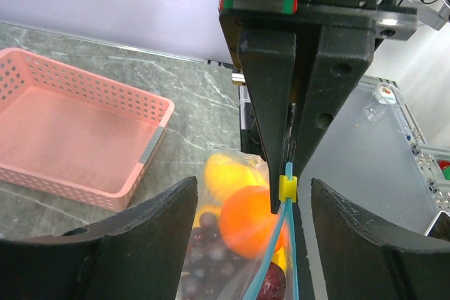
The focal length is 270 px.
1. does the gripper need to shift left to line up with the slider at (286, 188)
Nope.
